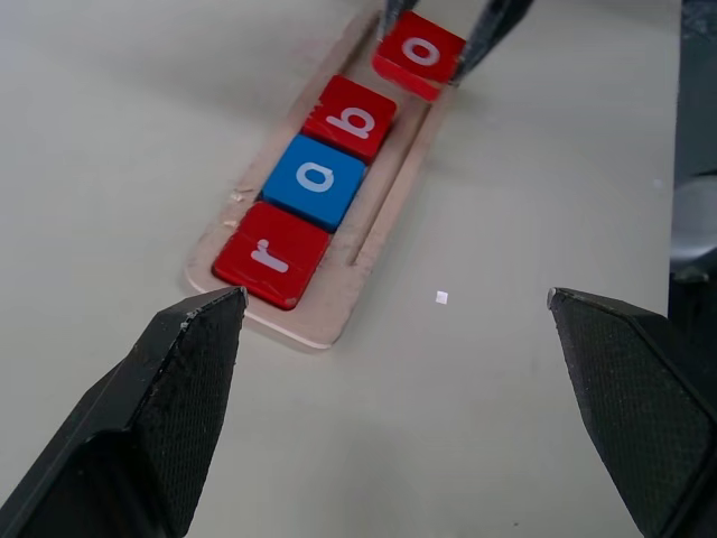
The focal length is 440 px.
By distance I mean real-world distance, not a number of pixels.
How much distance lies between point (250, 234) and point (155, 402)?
0.331 feet

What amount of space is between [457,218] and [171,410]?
0.143 metres

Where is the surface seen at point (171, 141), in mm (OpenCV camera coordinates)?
(-73, -51, 173)

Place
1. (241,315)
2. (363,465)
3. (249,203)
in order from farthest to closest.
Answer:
1. (249,203)
2. (363,465)
3. (241,315)

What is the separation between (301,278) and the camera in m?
0.154

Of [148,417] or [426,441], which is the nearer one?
[148,417]

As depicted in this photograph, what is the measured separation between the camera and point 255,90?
0.624 ft

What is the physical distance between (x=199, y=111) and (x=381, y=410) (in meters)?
0.138

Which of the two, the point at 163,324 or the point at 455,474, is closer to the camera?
the point at 163,324

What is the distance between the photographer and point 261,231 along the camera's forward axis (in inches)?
6.22

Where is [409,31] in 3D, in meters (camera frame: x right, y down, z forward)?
(0.020, -0.095, 0.174)

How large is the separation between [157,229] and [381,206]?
0.084m

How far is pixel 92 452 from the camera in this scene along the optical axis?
55mm

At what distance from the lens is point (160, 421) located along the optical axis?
6.3 centimetres

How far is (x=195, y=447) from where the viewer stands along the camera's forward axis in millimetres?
73

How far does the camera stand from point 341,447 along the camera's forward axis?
14.3 cm

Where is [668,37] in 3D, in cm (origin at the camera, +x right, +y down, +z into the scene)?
(18.0, -13.6, 25.3)

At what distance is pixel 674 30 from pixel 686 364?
284 millimetres

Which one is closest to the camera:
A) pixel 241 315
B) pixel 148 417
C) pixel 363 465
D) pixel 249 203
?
pixel 148 417

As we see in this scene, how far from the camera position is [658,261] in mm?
194

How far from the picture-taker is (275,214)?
161 millimetres

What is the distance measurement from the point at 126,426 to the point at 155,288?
10.4 cm

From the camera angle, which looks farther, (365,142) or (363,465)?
(365,142)
